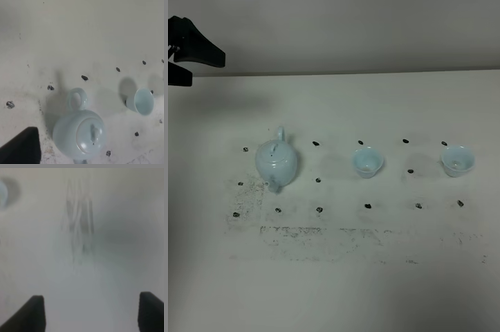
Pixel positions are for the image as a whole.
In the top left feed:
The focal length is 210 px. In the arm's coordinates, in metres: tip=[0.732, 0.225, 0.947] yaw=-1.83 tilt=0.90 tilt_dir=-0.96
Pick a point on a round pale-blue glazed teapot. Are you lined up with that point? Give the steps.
Round pale-blue glazed teapot: at (78, 135)
Spot straight below the gripper: (3, 134)
Offset right in the image ≈ 0.084 m
Offset up in the image ≈ -0.002 m
Image right, in the arm's axes = (cos(yaw), sin(yaw)) = (cos(-1.83), sin(-1.83)) = (-0.256, -0.967)
Image up, in the arm's axes = (-sin(yaw), cos(yaw)) = (0.967, -0.256)
Move = offset right × image right + offset up × image up = 0.084 × (-0.256, -0.967) + (-0.002) × (0.967, -0.256) = (-0.023, -0.081) m
Target = tip + move = (0.732, 0.225) + (-0.023, -0.081) = (0.709, 0.144) m
Distance to move = √((-0.023)² + (-0.081)²) = 0.084 m
Lined up (within 0.02 m)? 0.084 ≥ 0.02, so no
